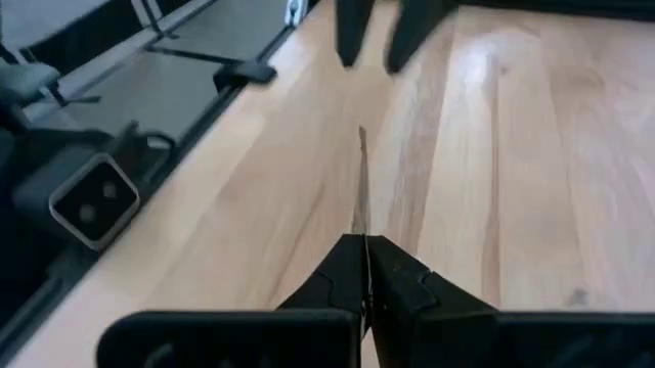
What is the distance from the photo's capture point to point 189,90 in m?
1.717

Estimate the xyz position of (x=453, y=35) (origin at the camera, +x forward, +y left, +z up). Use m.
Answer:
(0.374, -0.143, 0.171)

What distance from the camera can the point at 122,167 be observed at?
209 mm

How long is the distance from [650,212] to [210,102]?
1.132ft

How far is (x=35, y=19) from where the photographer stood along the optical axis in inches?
61.04

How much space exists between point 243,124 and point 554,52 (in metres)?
0.326

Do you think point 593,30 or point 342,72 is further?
point 593,30

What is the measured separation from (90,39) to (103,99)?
0.399 m

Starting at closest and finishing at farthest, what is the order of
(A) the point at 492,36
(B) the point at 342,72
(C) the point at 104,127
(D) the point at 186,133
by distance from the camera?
(D) the point at 186,133
(B) the point at 342,72
(A) the point at 492,36
(C) the point at 104,127

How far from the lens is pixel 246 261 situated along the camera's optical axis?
0.200 m

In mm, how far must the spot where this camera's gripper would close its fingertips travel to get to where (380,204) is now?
118

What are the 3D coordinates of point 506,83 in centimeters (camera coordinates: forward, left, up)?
(31.0, -16.8, 9.6)

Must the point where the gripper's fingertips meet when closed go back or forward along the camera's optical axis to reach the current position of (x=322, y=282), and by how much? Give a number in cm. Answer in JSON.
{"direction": "back", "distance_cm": 4.0}

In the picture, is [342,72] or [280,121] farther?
[342,72]

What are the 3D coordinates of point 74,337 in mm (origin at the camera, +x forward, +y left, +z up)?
(174, 135, -81)

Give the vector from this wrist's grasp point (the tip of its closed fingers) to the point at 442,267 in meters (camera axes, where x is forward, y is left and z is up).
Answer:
(0.084, -0.057, -0.029)

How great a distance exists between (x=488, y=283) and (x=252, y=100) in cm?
24.2

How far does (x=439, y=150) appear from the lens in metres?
0.255

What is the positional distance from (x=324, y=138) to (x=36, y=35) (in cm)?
202.3

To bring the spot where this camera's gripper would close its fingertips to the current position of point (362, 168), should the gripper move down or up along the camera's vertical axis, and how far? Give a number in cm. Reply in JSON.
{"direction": "up", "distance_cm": 3.1}

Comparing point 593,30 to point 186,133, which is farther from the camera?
point 593,30

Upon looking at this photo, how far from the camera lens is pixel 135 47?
6.731 feet

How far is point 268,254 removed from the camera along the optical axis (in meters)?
0.203

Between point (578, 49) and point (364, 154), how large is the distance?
279 millimetres

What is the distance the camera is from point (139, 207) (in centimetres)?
22.6

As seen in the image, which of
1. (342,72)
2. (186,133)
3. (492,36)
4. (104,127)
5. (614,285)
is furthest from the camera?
(104,127)

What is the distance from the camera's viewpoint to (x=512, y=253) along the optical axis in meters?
0.197
